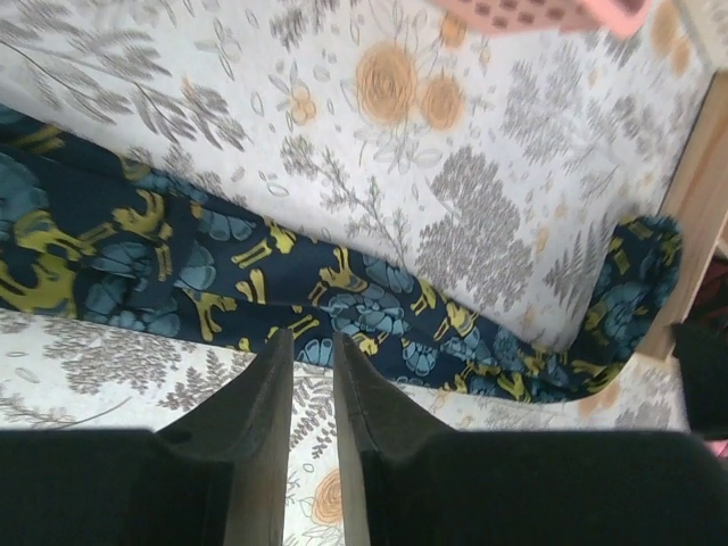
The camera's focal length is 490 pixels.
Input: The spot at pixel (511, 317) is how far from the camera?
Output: ~0.366 metres
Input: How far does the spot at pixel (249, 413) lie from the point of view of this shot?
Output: ~0.083 metres
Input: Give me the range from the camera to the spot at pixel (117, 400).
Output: ~0.201 metres
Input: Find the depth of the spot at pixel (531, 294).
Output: ~0.376 metres
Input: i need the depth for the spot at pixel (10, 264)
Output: ~0.162 metres
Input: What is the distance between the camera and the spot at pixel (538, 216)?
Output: ~0.359 metres
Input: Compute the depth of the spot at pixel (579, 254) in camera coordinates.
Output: ~0.406 metres
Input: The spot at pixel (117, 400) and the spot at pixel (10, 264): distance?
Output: ~0.072 metres
